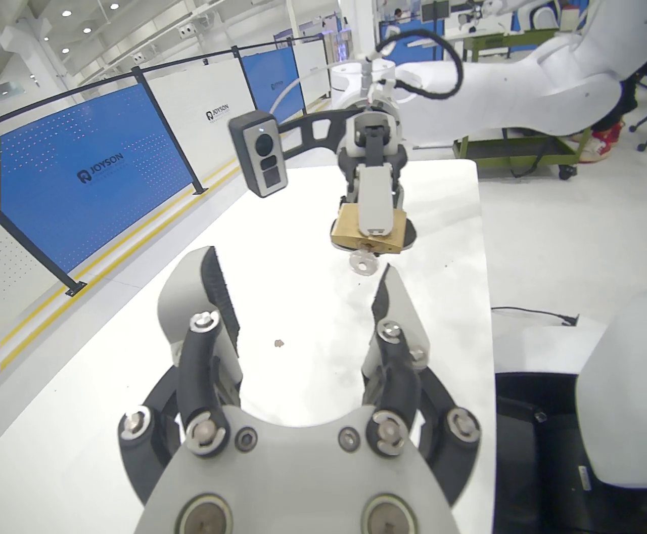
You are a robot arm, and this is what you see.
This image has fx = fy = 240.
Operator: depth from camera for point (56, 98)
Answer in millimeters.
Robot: 1478 millimeters.
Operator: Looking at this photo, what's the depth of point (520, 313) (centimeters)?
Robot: 89.4 centimeters.
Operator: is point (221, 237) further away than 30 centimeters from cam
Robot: Yes.
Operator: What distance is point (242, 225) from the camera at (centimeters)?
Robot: 58.1 centimeters.
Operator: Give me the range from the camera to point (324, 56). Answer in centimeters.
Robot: 418.7 centimeters.
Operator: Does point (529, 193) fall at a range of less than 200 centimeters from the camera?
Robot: Yes.
